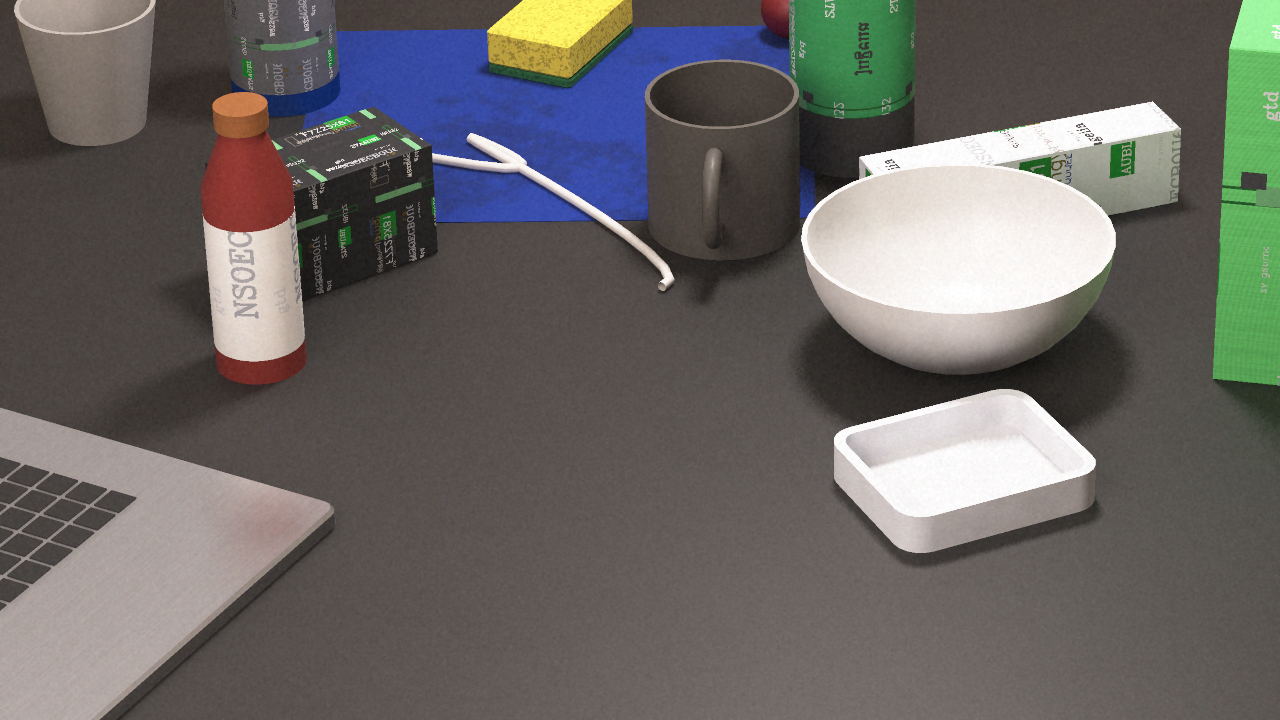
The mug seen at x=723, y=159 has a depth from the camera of 239 centimeters.
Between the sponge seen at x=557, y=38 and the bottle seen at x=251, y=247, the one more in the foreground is the bottle.
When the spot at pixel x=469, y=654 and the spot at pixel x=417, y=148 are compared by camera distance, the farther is the spot at pixel x=417, y=148.
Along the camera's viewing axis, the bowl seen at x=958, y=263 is 238 centimeters out.
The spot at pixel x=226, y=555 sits 214 centimeters from the camera.
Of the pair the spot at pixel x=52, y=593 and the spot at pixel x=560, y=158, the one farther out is the spot at pixel x=560, y=158.
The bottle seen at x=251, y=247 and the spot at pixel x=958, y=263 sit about 41 centimeters from each other.
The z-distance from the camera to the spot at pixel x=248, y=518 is 217 centimeters.
